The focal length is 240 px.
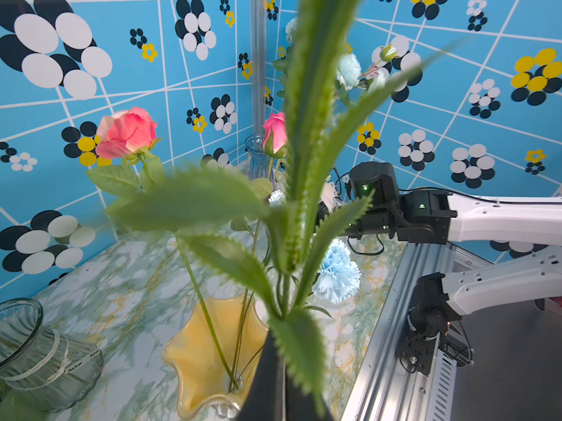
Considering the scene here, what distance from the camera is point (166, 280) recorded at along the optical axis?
0.630 m

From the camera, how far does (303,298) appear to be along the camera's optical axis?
0.346ft

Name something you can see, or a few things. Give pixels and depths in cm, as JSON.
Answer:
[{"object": "yellow ruffled vase", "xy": [200, 346], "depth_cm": 37.4}]

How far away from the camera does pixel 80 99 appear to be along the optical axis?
47.9 cm

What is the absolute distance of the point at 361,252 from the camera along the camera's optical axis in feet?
2.392

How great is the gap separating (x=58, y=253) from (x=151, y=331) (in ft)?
1.023

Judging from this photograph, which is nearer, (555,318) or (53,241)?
(53,241)

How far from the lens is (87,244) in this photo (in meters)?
0.638

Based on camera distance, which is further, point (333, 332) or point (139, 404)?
point (333, 332)

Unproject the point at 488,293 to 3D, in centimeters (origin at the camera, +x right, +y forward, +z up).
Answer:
(36.9, 43.0, -13.8)

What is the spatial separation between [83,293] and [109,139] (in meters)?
0.491

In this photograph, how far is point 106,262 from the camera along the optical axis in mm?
653

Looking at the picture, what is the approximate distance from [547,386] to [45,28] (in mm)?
1173

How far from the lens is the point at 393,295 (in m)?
0.642

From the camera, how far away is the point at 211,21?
0.621 meters

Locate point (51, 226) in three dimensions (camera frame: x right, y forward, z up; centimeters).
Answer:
(-54.3, 55.5, -3.4)

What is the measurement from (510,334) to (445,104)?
548 millimetres

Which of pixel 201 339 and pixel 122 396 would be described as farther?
pixel 122 396
